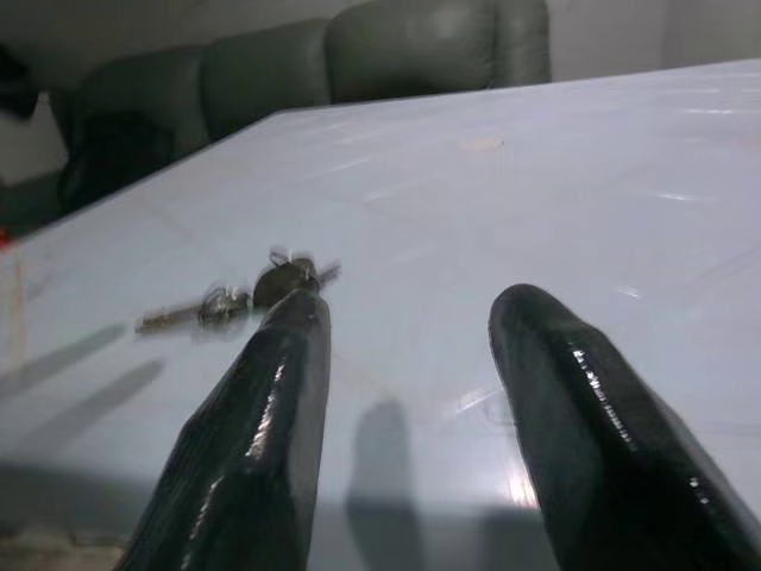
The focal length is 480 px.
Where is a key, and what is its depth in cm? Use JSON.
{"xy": [226, 302], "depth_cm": 23.7}
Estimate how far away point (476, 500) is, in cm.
13.2
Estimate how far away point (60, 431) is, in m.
0.18
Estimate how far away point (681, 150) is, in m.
0.37
